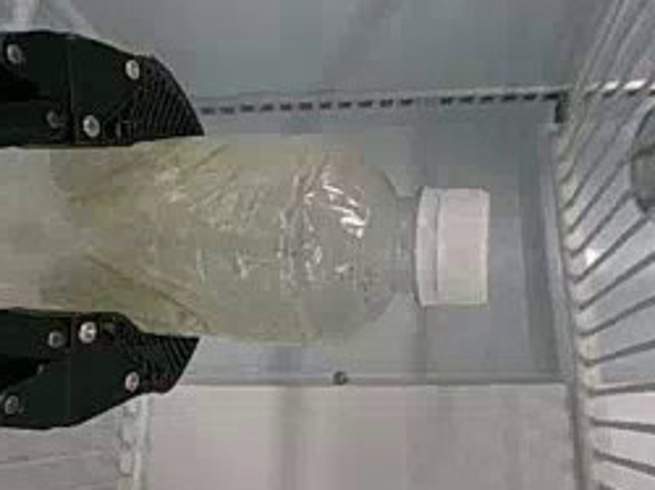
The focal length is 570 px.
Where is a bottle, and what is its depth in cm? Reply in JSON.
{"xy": [250, 237], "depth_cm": 13.7}
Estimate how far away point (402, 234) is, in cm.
14.8
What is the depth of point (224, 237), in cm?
13.7
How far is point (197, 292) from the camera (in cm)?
14.4
